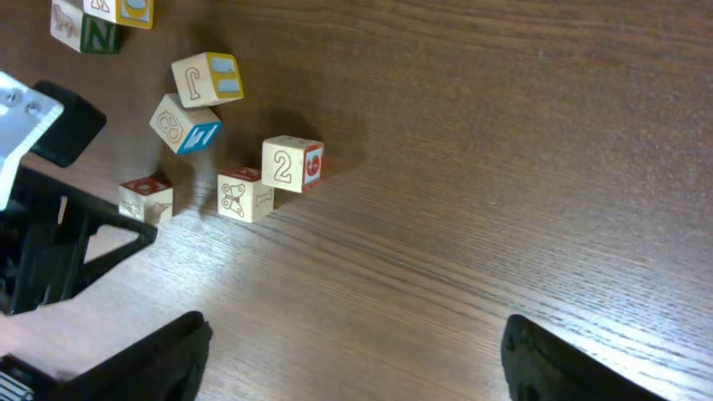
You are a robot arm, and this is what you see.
For horizontal centring in the image, the butterfly block at (246, 196) has to move to the right.
Side of the gripper the pale wooden block at (293, 155) is on (as seen in the image): left
